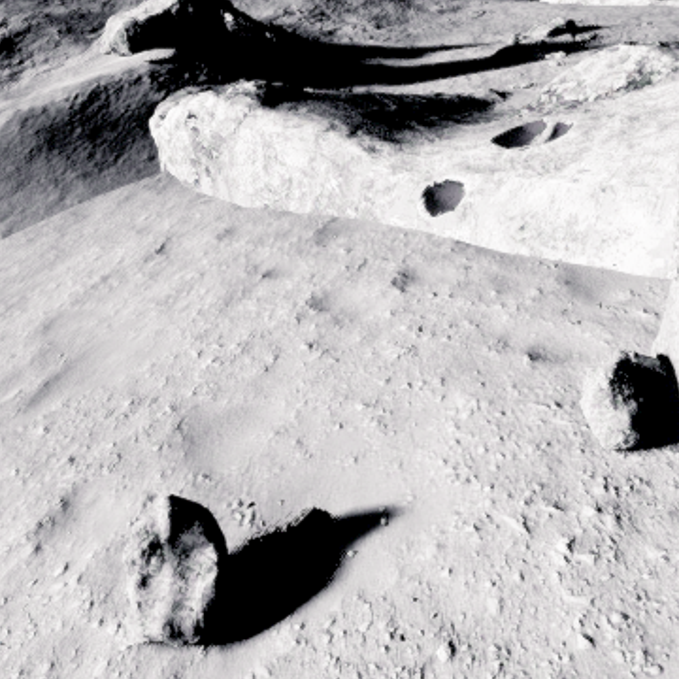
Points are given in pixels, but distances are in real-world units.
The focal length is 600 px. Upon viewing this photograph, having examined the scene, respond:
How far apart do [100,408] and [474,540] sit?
4.37 m

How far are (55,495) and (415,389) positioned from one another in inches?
126

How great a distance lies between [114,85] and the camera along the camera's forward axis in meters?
17.1

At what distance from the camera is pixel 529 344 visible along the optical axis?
5.38 metres

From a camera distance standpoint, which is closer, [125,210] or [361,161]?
[361,161]

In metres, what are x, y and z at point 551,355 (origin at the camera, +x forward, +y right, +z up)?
(5.13, 1.85, -0.12)

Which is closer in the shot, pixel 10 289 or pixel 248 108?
pixel 10 289

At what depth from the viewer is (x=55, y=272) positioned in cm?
1084

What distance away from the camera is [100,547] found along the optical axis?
5.01 metres

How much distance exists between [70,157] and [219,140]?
523cm

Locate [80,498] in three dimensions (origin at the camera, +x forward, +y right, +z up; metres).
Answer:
(5.57, -2.12, -1.27)

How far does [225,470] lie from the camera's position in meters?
5.29

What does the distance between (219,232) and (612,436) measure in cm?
801

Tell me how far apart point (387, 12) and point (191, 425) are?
133 ft

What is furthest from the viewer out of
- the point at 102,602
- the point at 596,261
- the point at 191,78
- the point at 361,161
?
the point at 191,78

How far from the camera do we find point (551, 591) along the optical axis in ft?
11.3

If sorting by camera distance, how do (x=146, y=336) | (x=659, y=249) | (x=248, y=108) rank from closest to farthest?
(x=659, y=249)
(x=146, y=336)
(x=248, y=108)

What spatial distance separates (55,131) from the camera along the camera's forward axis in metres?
15.5

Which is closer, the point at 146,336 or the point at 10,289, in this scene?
the point at 146,336

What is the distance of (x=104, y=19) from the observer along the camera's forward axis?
28.9m

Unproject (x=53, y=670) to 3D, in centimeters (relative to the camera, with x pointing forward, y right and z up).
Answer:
(421, -169, -195)

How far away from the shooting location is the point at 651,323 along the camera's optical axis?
16.7 ft

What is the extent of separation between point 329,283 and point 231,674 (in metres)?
4.71
